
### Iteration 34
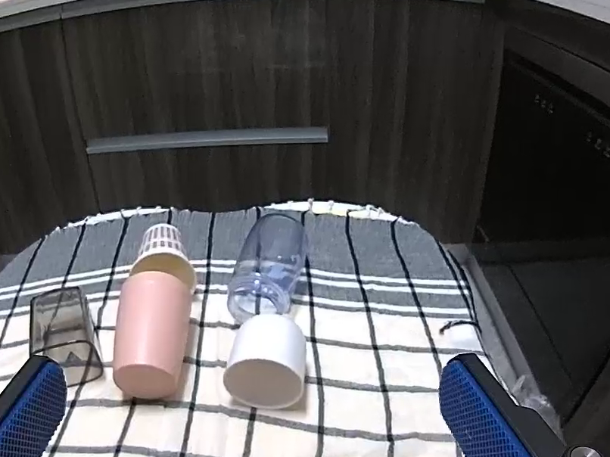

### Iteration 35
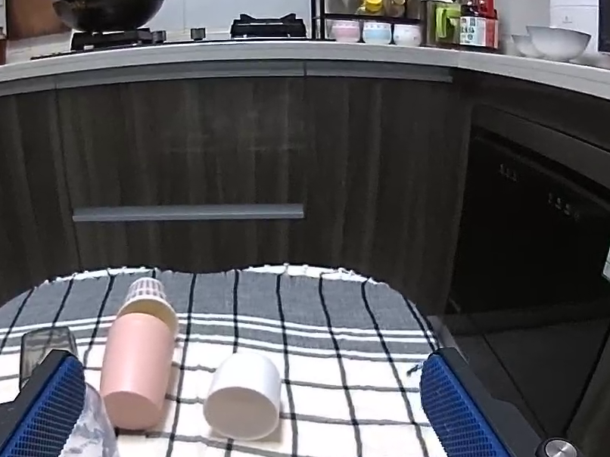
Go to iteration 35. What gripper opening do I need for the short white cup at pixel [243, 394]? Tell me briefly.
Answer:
Just about 6.5 cm.
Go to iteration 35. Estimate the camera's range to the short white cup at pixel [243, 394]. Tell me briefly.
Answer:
It's about 38.2 cm away.
